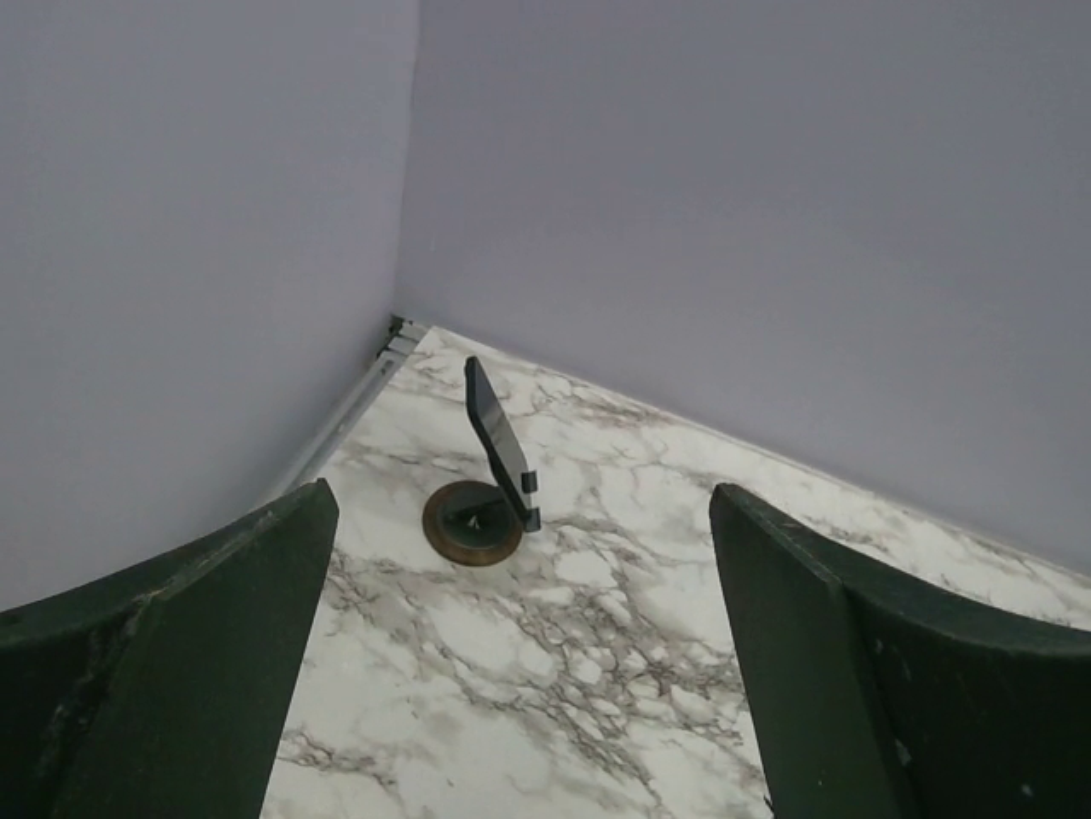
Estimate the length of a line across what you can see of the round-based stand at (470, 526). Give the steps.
Actual size: about 8.8 cm
Endpoints: (446, 487), (494, 564)
Size in the image = sqrt((494 - 446)^2 + (564 - 487)^2) = 91 px
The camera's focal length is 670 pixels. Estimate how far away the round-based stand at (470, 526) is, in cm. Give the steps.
Depth = focal length * actual size / size in the image = 670 * 8.8 / 91 = 64.8 cm
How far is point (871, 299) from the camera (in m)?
0.655
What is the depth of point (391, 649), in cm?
52.4
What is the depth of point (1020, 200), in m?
0.563
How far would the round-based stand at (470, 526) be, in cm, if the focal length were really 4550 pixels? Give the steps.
Depth = focal length * actual size / size in the image = 4550 * 8.8 / 91 = 440.0 cm
